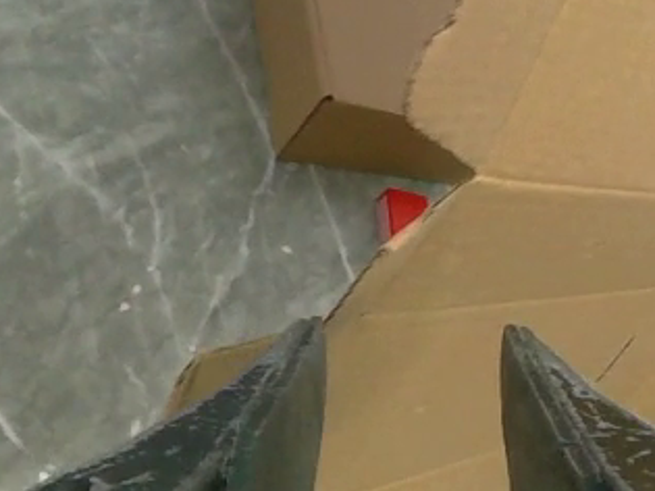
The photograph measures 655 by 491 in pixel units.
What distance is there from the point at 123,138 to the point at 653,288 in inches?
10.43

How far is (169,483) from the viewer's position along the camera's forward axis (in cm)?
8.2

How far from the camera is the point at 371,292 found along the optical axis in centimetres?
19.1

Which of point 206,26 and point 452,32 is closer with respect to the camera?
point 452,32

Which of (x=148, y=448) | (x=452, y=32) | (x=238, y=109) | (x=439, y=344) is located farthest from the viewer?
(x=238, y=109)

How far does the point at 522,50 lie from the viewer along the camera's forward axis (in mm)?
162

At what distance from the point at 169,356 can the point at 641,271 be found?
0.210 meters

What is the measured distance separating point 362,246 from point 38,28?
20.2 cm

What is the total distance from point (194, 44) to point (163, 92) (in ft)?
0.142

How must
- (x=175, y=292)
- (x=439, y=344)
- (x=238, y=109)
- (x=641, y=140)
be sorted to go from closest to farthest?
(x=641, y=140) → (x=439, y=344) → (x=175, y=292) → (x=238, y=109)

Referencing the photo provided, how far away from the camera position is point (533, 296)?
0.251m

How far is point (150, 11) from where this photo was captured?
0.467m

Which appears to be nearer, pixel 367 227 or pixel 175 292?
pixel 175 292

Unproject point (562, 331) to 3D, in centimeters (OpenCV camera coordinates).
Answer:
(8.4, 3.1, 28.5)

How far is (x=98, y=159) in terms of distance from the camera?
16.08 inches

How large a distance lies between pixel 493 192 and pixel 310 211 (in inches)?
10.61

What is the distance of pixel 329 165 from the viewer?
18.67 inches

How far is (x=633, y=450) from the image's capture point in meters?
0.090

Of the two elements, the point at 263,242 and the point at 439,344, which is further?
the point at 263,242

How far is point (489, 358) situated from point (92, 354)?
181 mm

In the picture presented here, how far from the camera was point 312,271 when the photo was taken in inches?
17.21

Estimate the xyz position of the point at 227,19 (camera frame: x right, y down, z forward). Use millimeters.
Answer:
(-58, -134, 493)

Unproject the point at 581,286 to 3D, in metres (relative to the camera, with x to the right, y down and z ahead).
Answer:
(0.085, 0.014, 0.264)
